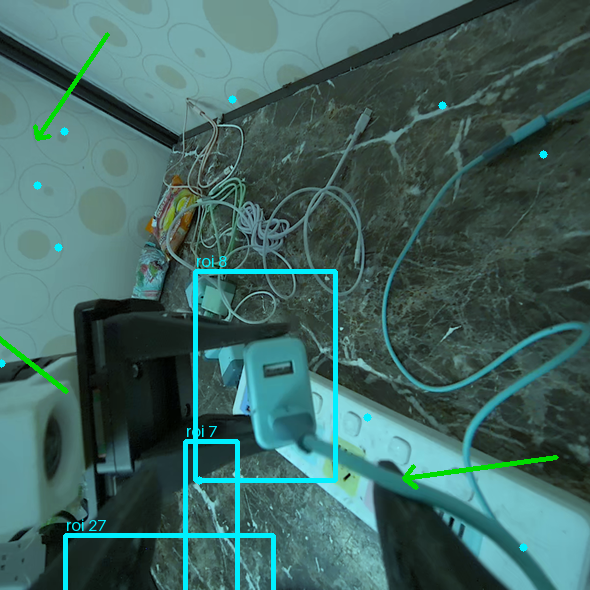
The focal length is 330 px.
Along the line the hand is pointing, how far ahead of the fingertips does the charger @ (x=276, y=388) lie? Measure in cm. 4.1
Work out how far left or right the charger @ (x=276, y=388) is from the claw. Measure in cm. right 0.6
